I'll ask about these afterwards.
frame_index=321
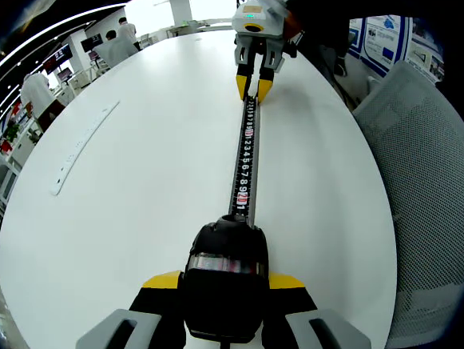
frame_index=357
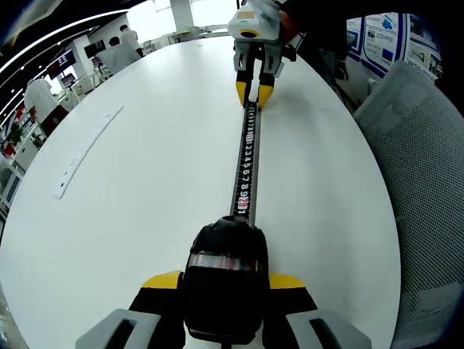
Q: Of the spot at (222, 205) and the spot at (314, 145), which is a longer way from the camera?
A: The spot at (314, 145).
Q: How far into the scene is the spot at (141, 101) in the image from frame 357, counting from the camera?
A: About 38.1 centimeters.
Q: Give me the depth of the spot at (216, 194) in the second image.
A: About 18.8 centimeters.
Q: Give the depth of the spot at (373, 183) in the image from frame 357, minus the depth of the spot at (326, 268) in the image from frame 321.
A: 5.2 centimeters.
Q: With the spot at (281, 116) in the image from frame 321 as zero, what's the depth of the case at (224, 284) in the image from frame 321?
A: About -20.0 centimeters.
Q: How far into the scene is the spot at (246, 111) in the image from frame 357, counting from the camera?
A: About 27.8 centimeters.
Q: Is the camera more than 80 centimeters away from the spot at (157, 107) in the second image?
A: Nope.
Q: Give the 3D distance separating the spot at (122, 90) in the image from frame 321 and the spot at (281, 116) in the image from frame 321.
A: About 50.2 centimeters.
